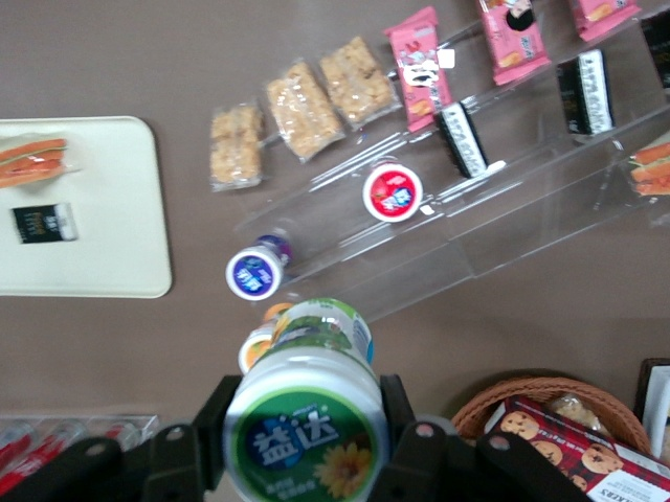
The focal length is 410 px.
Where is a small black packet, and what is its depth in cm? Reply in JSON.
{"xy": [459, 133], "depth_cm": 38.8}
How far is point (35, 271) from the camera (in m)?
0.632
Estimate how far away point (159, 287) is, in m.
0.616
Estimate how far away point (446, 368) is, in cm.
61.0
